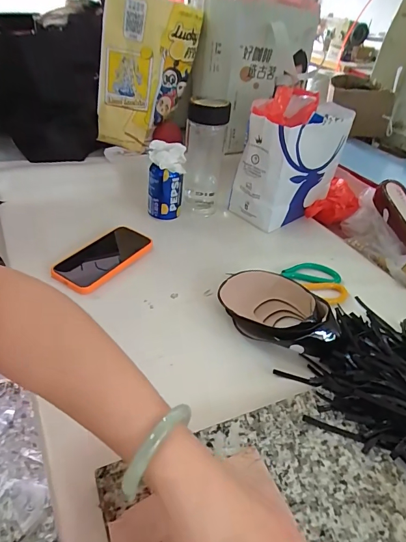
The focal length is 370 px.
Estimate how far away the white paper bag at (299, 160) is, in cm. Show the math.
Edges: (320, 104), (275, 230)
True span: about 27.2 cm
Apparent span = sqrt((320 - 275)^2 + (230 - 104)^2) = 134 px
Distance = focal length * true span / apparent span = 370 * 27.2 / 134 = 75.1 cm
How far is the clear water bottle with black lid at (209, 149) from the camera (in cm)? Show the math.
Edges: (210, 98), (196, 211)
True span: about 22.2 cm
Apparent span = sqrt((210 - 196)^2 + (211 - 98)^2) = 114 px
Distance = focal length * true span / apparent span = 370 * 22.2 / 114 = 72.1 cm
